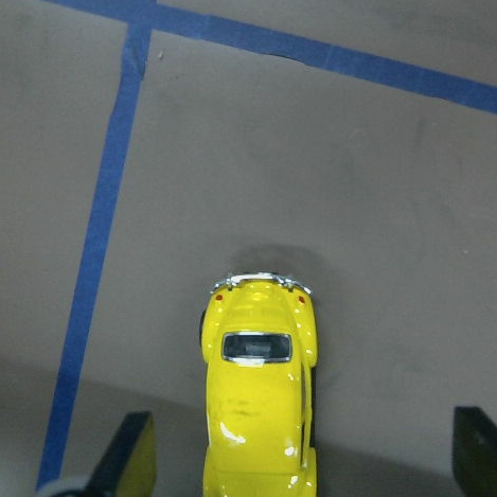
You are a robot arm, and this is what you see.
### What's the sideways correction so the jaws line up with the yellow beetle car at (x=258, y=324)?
Left 15 mm

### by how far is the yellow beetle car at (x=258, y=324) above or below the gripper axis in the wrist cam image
Up 25 mm

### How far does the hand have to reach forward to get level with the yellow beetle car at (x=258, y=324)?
31 mm

